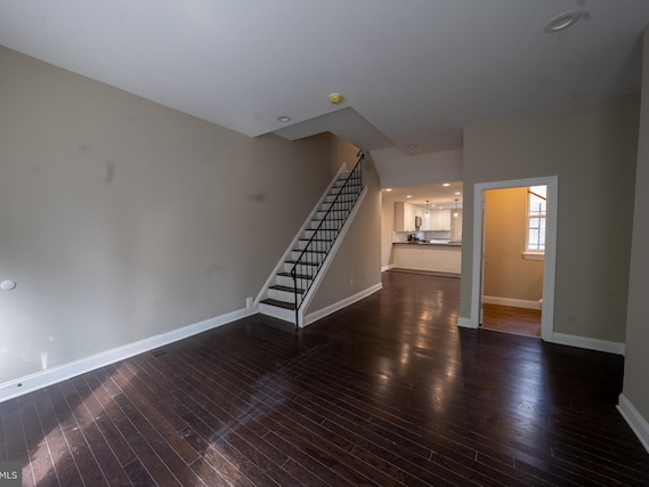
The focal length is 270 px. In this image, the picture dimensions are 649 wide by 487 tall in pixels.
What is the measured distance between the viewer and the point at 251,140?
167 inches

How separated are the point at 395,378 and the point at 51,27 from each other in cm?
409

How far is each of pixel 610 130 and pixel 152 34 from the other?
15.3 ft

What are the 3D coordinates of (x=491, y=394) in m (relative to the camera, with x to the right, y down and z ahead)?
(1.44, 1.32, 2.43)

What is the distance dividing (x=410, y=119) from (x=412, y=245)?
5.89 metres

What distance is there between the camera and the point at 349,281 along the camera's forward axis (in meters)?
5.11

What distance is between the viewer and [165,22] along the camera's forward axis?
73.0 inches

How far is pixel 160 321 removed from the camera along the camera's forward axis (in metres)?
3.18

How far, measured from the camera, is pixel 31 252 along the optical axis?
2222 mm

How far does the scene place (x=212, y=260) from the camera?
12.3 ft

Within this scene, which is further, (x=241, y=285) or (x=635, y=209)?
(x=241, y=285)

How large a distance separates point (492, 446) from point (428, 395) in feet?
1.91

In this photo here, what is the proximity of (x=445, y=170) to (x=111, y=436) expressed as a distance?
5871 mm

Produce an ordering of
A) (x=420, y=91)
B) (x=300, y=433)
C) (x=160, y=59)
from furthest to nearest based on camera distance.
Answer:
(x=420, y=91) → (x=160, y=59) → (x=300, y=433)

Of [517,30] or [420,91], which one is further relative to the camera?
[420,91]

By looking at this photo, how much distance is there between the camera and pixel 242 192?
412cm

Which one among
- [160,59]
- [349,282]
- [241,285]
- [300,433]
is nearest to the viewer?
[300,433]

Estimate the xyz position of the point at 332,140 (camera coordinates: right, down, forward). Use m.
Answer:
(0.16, -2.44, 6.33)

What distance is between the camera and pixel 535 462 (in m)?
1.73

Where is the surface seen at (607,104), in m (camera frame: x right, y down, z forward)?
(3.13, -1.55, 3.17)

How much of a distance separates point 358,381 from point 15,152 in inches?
145

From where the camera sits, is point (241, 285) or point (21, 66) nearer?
point (21, 66)

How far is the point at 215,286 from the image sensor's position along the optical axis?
3.81m
